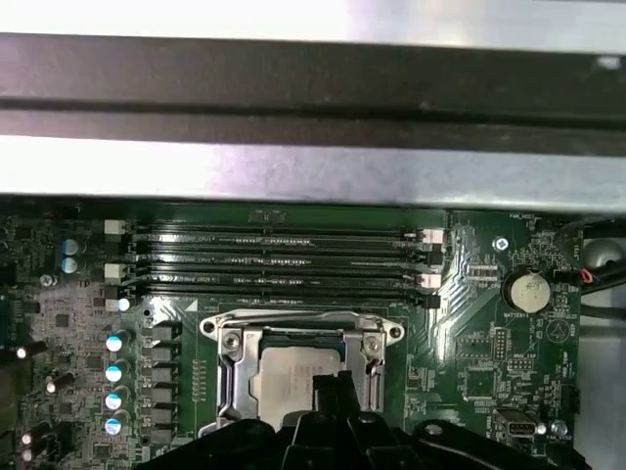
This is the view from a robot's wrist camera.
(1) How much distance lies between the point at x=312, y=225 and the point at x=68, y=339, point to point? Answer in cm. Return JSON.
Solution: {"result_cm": 13.6}
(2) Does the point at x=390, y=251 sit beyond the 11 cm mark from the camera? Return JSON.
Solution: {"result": true}
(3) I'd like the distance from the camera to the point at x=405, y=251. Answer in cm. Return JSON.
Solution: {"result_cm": 19.2}
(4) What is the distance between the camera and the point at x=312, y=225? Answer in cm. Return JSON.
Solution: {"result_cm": 19.3}
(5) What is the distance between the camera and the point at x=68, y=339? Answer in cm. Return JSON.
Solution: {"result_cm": 19.5}
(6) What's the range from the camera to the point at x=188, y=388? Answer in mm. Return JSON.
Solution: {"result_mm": 196}
